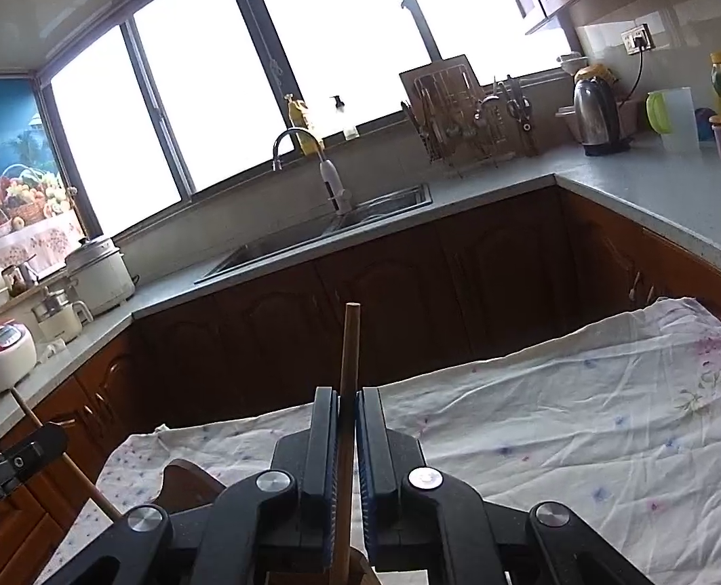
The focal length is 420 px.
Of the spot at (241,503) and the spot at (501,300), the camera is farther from the spot at (501,300).
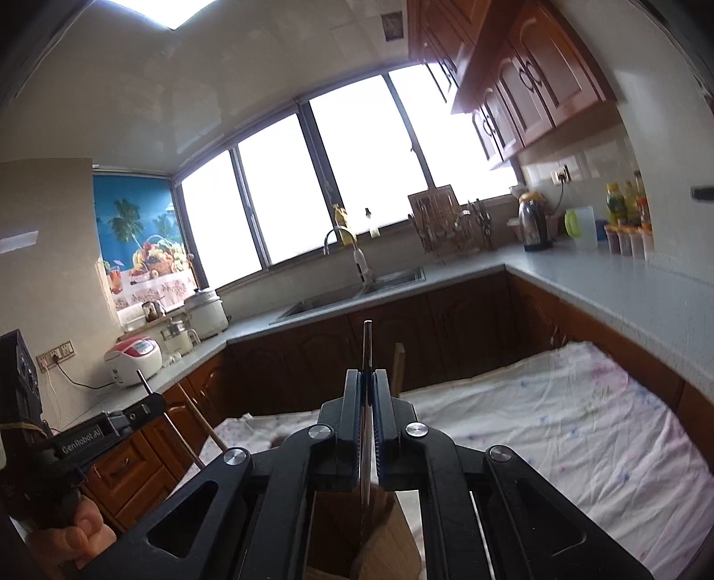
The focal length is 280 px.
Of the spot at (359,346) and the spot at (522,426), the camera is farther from the spot at (359,346).
